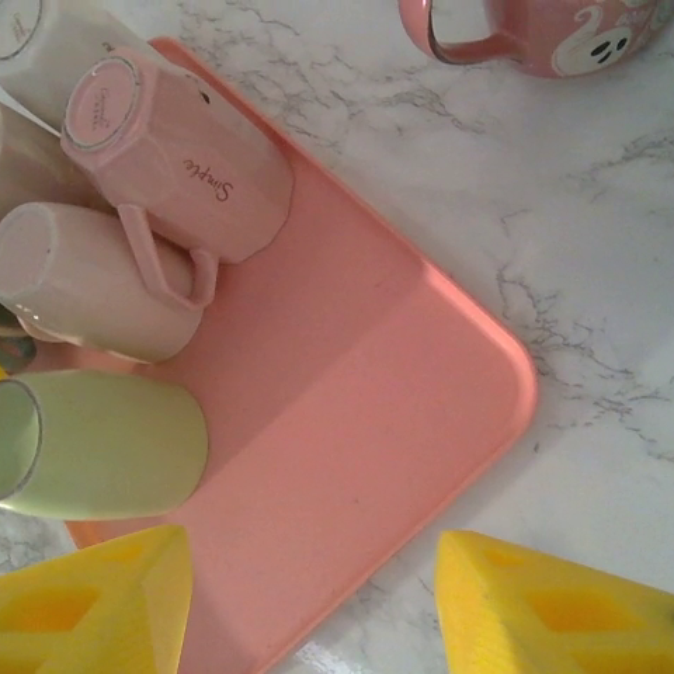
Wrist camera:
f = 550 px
> If you sort the pink mug at (190, 174) and the handle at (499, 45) by negative x ascending, which is at index 0, the handle or the pink mug at (190, 174)? Return JSON.
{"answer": "the handle"}
> Suppose the robot spins its wrist half a turn around the camera's viewing axis. Would the pale mug at (62, 270) then appear right or left of the handle? Return JSON.
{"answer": "right"}
> After the wrist spins the camera half a turn around its viewing axis, where would the pale mug at (62, 270) be relative to the pink mug at (190, 174): left or right? Return JSON.
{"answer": "right"}
